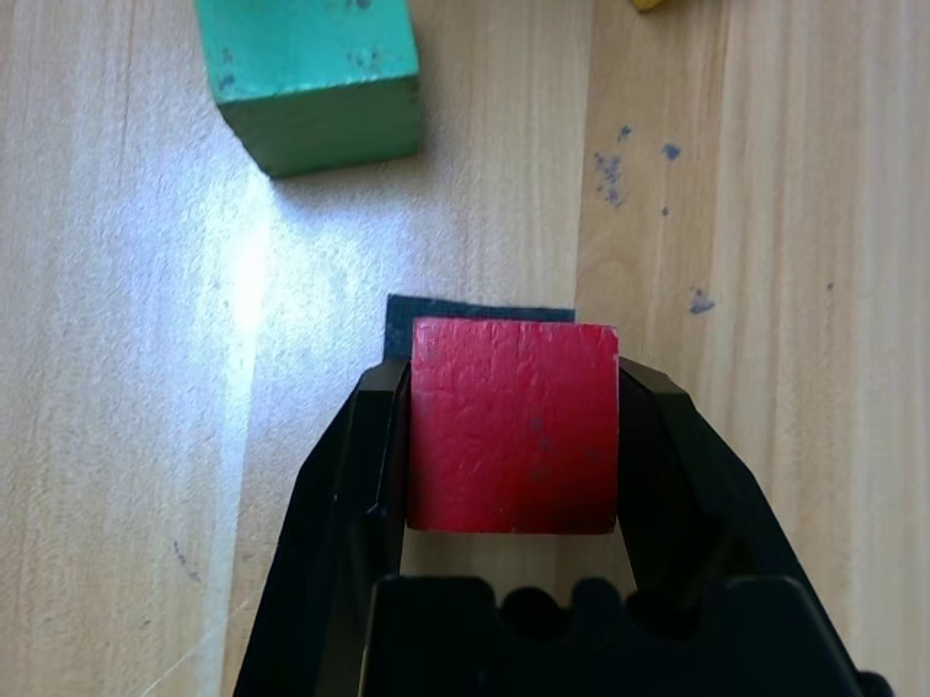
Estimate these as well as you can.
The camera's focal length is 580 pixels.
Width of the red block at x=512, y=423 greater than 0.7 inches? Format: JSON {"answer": true}
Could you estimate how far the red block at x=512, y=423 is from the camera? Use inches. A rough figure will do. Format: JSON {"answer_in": 4}
